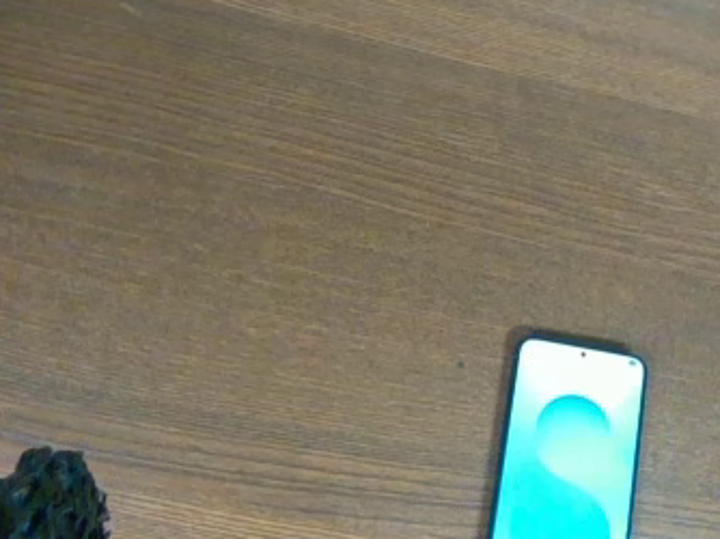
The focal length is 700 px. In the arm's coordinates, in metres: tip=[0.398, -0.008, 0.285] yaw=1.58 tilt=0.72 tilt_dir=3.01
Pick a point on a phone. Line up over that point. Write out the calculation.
Phone: at (574, 415)
Spot straight below the gripper: (365, 440)
Gap right in the image ≈ 0.114 m
Gap up in the image ≈ 0.014 m
Image right, in the arm's axes = (cos(yaw), sin(yaw)) = (cos(1.58), sin(1.58)) = (-0.009, 1.000)
Image up, in the arm's axes = (-sin(yaw), cos(yaw)) = (-1.000, -0.009)
Move = gap right × image right + gap up × image up = 0.114 × (-0.009, 1.000) + 0.014 × (-1.000, -0.009) = (-0.015, 0.114) m
New position = tip + move = (0.398, -0.008) + (-0.015, 0.114) = (0.383, 0.106) m
Distance to move = √((-0.015)² + 0.114²) = 0.115 m
Already lined up (within 0.02 m)? 0.115 ≥ 0.02, so no
